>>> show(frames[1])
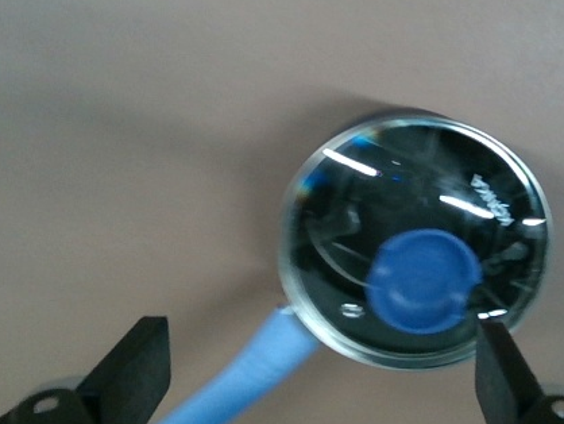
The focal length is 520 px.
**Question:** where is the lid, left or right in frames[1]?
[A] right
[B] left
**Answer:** [A] right

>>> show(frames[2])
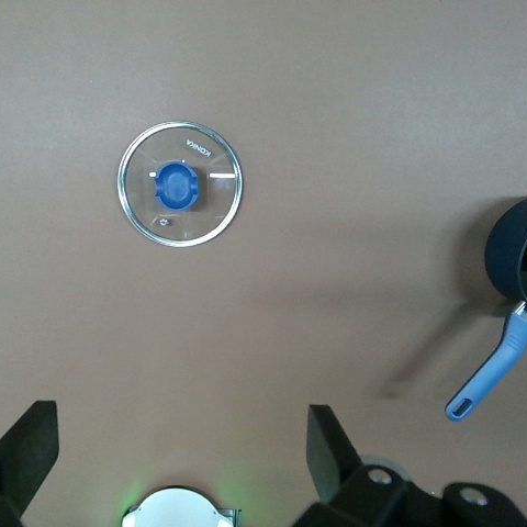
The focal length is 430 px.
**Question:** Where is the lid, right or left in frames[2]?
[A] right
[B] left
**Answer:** [B] left

